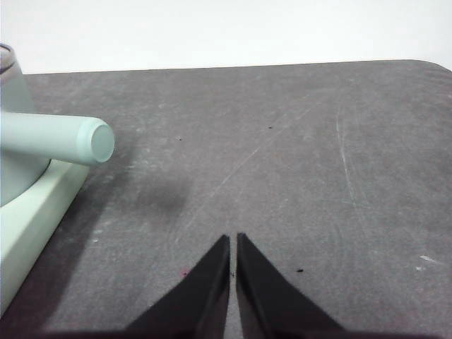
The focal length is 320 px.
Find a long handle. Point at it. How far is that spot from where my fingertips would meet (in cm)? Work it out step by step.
Where the fingertips would meet: pixel (234, 244), depth ≈ 12.3 cm
Long handle: pixel (82, 140), depth ≈ 19.5 cm
Ahead = object depth - fingertip depth = 19.5 - 12.3 = 7.2 cm
Right of the fingertips ≈ -9.2 cm
Down from the fingertips ≈ -4.6 cm
Total distance = √(ahead² + right² + down²) = √(7.2² + (-9.2)² + (-4.6)²) = 12.6 cm
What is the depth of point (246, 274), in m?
0.093
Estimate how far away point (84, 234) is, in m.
0.288
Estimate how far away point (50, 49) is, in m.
0.666
